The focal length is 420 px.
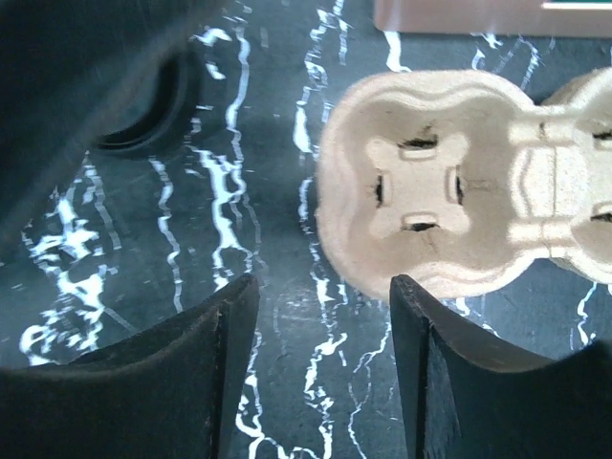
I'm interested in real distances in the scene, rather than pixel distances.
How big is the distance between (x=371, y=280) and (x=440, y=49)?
15.1 centimetres

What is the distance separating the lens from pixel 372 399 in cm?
27.7

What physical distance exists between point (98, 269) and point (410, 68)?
0.775ft

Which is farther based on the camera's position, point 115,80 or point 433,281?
point 433,281

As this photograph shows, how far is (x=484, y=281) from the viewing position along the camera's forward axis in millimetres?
189

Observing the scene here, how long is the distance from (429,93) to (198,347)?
14.9 cm

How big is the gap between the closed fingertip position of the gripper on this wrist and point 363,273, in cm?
5.1

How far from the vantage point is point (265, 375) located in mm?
282

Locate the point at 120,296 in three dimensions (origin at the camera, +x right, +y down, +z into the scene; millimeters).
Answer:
(-121, 45, 283)

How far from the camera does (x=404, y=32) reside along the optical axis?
0.245 metres

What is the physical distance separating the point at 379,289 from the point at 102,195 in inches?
7.46

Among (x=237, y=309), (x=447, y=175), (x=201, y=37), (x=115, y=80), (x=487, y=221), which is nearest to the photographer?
(x=115, y=80)

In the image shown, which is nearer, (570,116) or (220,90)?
(570,116)

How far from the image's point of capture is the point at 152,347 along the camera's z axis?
83 millimetres

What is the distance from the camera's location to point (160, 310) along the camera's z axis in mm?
282

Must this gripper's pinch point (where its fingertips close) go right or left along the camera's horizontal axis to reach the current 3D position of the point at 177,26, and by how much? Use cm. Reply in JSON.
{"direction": "left", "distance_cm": 2.9}

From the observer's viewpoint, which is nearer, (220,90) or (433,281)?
(433,281)

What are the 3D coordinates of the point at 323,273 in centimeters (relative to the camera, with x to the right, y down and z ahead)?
(1.2, 2.8, 26.9)

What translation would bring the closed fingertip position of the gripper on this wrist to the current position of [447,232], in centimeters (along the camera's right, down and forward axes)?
(7.1, -1.7, 7.1)

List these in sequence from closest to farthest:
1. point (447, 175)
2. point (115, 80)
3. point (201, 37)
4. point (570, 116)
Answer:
1. point (115, 80)
2. point (570, 116)
3. point (447, 175)
4. point (201, 37)

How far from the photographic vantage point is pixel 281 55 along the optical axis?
9.99 inches

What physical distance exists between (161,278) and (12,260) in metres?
0.098

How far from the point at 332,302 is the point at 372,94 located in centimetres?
13.9

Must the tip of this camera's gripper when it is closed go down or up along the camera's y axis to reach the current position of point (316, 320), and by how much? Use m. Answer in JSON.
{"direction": "down", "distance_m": 0.041}

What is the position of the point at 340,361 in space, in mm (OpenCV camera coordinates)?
(24, 89, 276)

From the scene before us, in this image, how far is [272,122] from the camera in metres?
0.259

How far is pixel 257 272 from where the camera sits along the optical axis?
27.3 centimetres
